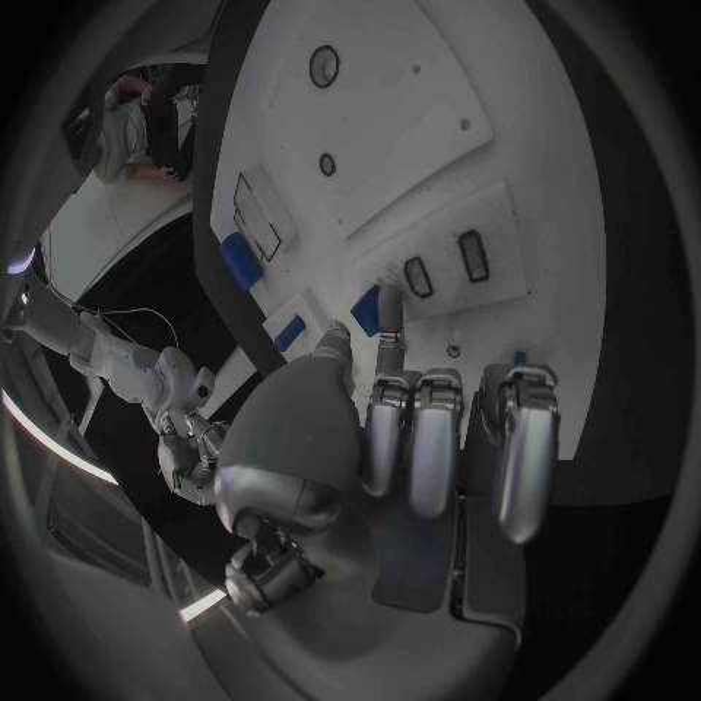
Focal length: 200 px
What's the front-to-back distance from pixel (x=533, y=338) to pixel (x=308, y=213), relative to the camera, in inches?
Answer:
1.9
Estimate the distance between the camera and pixel (x=383, y=254). Answer in inches.
Answer:
4.7
What distance is there between pixel (x=284, y=164) and pixel (x=308, y=213), in inches?
Answer:
1.6
